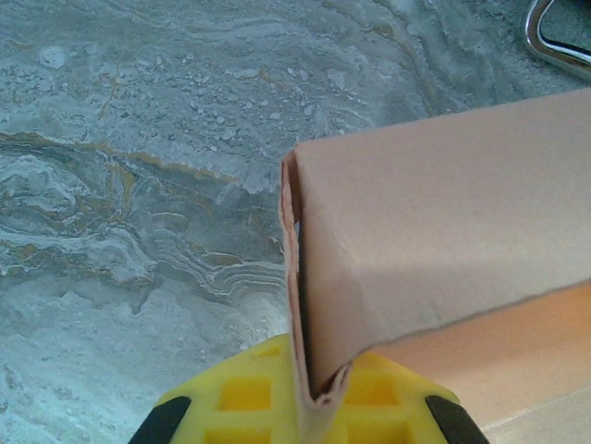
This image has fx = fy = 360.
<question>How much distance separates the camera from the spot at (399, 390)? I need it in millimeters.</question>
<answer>64 millimeters</answer>
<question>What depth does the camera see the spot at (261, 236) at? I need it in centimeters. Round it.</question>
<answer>16 centimeters</answer>
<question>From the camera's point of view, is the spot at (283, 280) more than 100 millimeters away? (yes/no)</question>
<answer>yes</answer>
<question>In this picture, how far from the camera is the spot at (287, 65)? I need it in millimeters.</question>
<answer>168 millimeters</answer>
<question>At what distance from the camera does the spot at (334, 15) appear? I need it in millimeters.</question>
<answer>171 millimeters</answer>
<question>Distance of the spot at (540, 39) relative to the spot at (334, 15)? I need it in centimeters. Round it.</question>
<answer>10 centimeters</answer>
